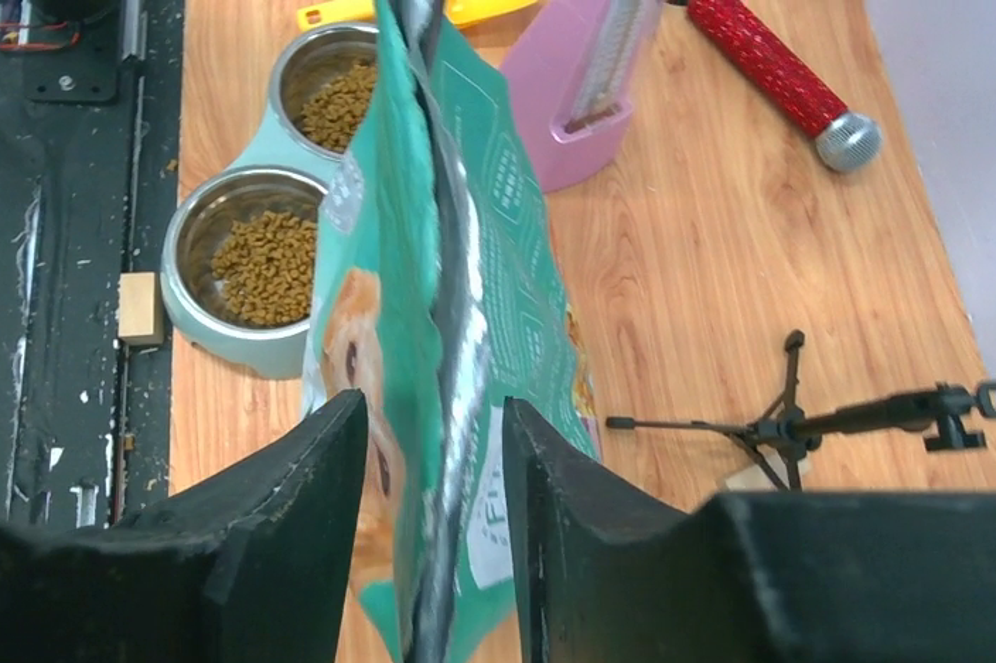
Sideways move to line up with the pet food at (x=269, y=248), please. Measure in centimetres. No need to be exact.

left by 14 cm

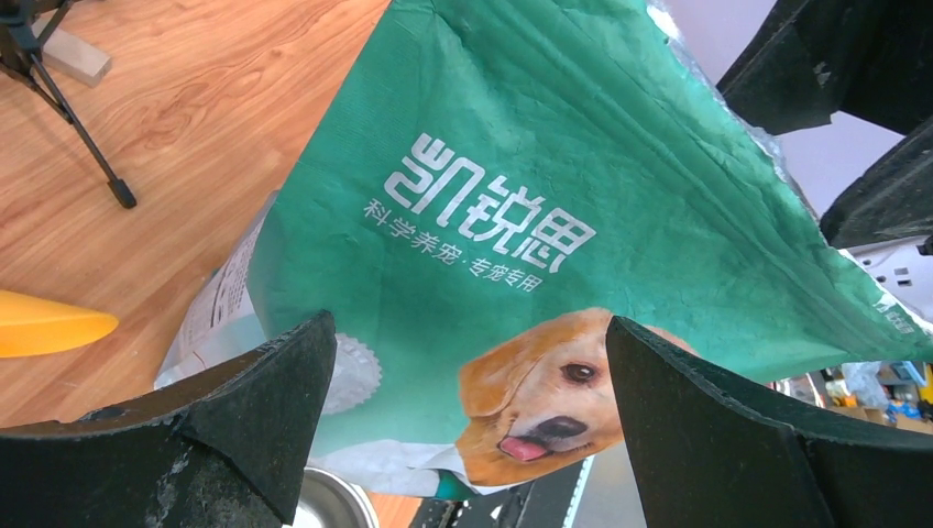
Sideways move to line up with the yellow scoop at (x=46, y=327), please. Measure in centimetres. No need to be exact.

left by 24 cm

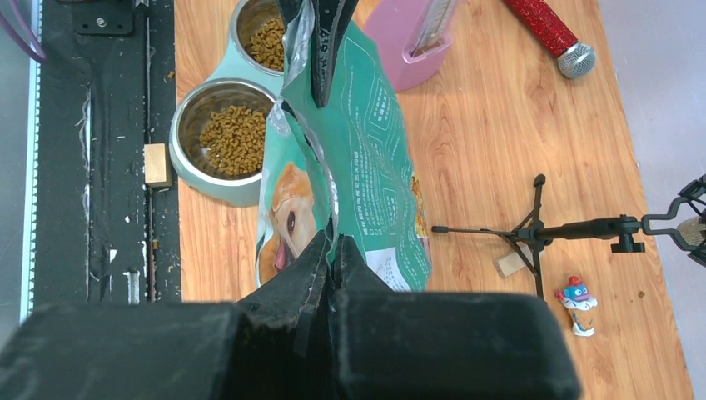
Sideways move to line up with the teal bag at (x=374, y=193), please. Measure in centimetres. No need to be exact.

right by 2 cm

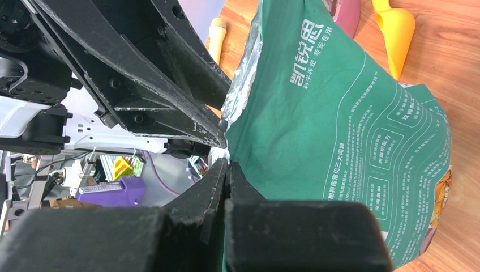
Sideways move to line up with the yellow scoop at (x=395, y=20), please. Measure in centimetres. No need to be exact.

right by 24 cm

